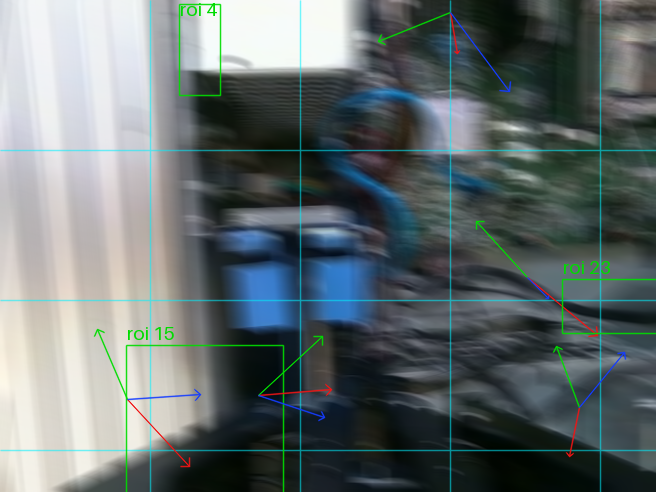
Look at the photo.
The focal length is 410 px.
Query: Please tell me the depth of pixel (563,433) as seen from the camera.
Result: ~9 in
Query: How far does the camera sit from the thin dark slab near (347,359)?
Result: ~7 in
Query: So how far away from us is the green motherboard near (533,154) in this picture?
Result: ~12 in
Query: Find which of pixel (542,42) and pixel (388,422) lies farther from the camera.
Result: pixel (542,42)
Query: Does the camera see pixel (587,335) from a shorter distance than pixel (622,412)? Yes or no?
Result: no
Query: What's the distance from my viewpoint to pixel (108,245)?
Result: ~12 in
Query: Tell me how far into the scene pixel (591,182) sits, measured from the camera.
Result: ~13 in
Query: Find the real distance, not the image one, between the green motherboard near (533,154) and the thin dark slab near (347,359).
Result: ~9 in
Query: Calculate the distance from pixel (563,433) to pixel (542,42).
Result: ~11 in
